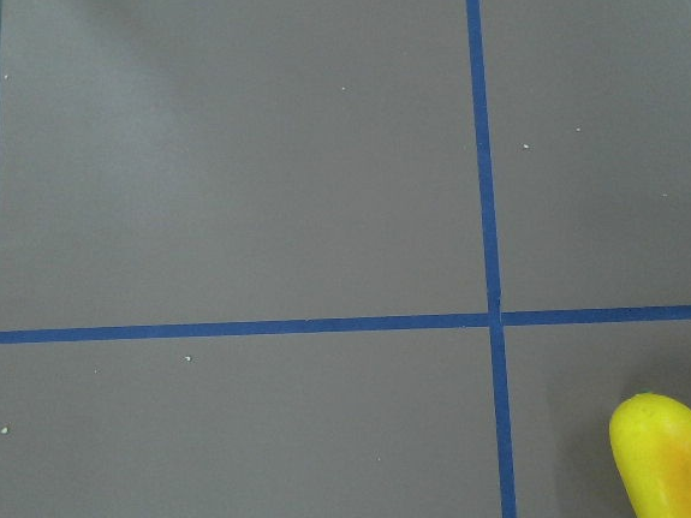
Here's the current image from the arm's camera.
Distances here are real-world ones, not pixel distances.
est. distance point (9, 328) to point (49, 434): 0.09 metres
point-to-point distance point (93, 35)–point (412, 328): 0.37 metres
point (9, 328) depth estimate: 0.44 metres
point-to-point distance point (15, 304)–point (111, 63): 0.21 metres
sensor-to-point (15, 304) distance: 0.45 metres
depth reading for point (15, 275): 0.45 metres
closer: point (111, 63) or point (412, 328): point (412, 328)
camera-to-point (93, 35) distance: 0.48 metres
